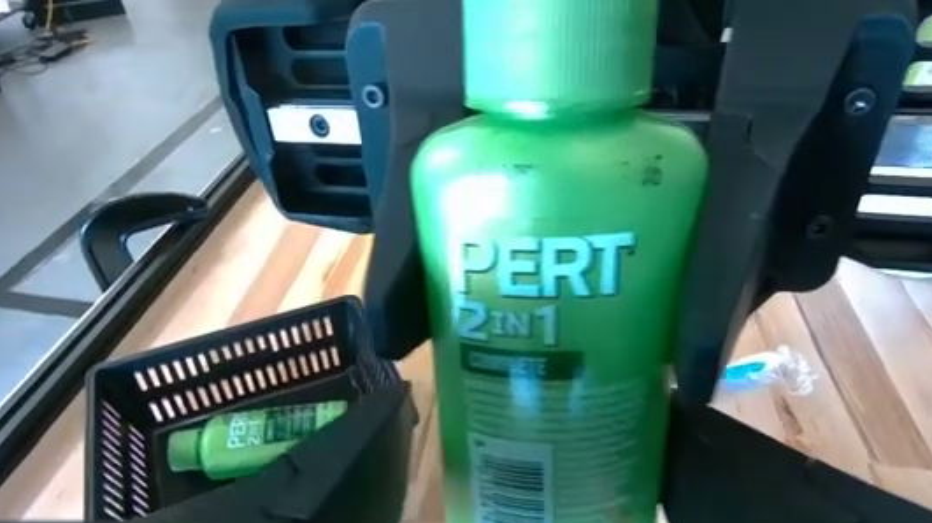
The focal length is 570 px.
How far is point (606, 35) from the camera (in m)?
0.070
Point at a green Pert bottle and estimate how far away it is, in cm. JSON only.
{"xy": [557, 183], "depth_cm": 7.2}
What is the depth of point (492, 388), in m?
0.083
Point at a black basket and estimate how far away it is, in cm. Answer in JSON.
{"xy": [295, 358], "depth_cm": 36.4}
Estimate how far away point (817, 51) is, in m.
0.091
